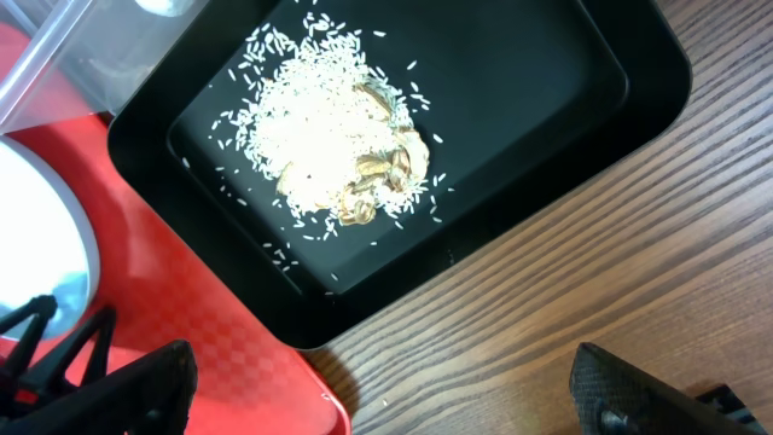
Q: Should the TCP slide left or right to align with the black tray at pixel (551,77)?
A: right
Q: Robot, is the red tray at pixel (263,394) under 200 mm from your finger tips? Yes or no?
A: no
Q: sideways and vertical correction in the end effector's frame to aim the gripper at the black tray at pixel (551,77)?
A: right: 92 mm, then up: 51 mm
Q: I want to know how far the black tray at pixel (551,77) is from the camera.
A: 215 mm
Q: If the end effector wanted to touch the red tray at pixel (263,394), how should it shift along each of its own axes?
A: left: 103 mm, then down: 208 mm, then forward: 169 mm
